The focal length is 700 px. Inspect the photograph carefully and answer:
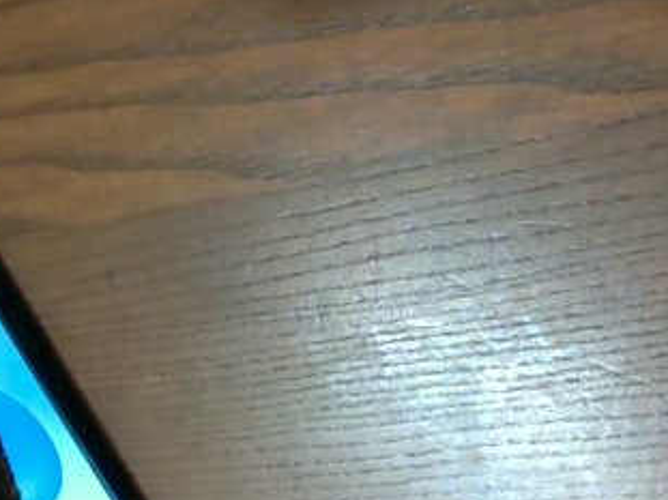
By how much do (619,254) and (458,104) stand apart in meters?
0.055

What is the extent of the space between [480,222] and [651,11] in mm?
62

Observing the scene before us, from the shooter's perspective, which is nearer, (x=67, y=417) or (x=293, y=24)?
(x=293, y=24)

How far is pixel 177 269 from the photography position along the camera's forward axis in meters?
0.201

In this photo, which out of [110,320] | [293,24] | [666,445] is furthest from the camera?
[110,320]

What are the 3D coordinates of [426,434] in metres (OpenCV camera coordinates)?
(0.027, 0.053, 0.203)

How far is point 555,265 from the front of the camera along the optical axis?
6.98 inches

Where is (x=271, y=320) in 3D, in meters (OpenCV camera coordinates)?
(-0.018, 0.020, 0.200)

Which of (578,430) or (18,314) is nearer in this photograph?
(578,430)

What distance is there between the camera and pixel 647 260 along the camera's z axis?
172 mm

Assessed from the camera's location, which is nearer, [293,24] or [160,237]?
[293,24]

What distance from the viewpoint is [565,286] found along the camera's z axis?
179 mm

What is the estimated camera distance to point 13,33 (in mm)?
185

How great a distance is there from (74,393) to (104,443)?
20 millimetres

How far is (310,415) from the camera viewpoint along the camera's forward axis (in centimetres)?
20.9

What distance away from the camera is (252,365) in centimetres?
20.7

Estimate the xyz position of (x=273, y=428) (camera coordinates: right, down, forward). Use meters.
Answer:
(-0.018, 0.054, 0.214)

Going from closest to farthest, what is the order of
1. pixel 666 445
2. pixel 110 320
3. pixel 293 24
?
pixel 293 24 → pixel 666 445 → pixel 110 320

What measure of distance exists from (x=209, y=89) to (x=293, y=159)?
1.11 inches

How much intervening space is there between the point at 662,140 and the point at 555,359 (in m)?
0.063

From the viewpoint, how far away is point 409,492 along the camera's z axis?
0.212 m

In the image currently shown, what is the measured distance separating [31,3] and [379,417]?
0.487ft

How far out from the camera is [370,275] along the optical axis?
0.619 ft
